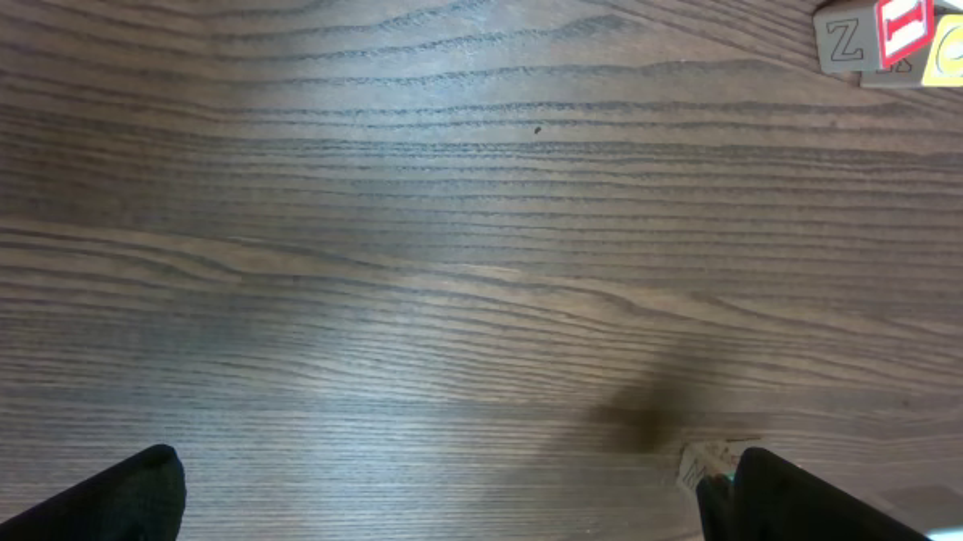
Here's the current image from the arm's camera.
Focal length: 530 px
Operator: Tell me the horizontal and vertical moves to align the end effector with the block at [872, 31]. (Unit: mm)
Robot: 187 mm to the right and 75 mm up.
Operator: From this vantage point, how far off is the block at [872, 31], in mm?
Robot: 228 mm.
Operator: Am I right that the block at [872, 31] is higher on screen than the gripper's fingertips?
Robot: Yes.
